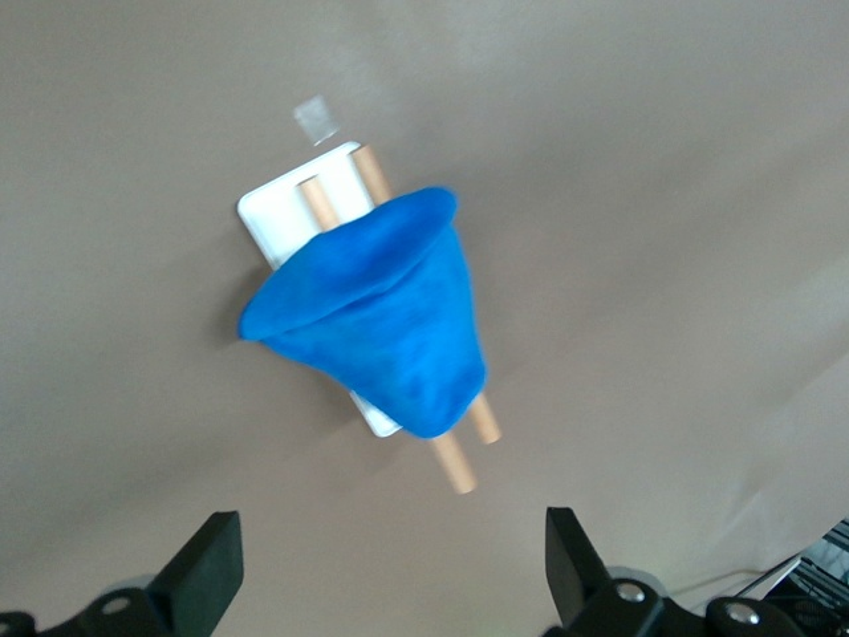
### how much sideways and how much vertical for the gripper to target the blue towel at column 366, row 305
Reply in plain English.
Move the gripper 0.025 metres left and 0.061 metres up.

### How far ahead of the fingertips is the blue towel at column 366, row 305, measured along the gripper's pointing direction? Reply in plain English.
0.132 metres from the fingertips.

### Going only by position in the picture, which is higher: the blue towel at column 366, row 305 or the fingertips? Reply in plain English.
The blue towel at column 366, row 305 is higher in the picture.

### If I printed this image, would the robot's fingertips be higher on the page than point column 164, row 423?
No.

